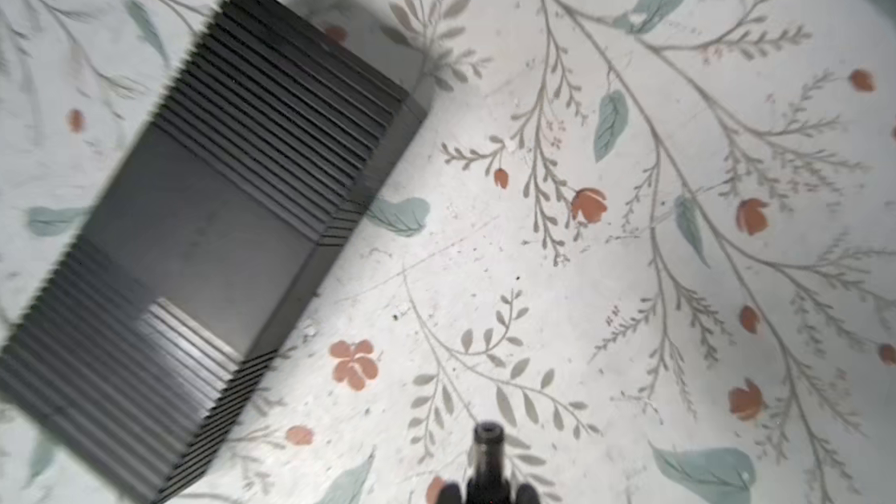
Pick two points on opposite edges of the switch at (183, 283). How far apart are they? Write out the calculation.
Real size: about 13.9 cm
Edge pixels: (75, 454), (338, 39)
Size in the image = sqrt((338 - 75)^2 + (454 - 39)^2) = 491 px
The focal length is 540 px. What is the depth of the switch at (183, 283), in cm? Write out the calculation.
Depth = focal length * real size / size in the image = 540 * 13.9 / 491 = 15.3 cm
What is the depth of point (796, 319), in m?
0.175
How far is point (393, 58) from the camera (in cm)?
18.8
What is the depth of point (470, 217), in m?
0.184
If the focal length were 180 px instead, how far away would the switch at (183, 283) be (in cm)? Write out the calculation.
Depth = focal length * real size / size in the image = 180 * 13.9 / 491 = 5.1 cm
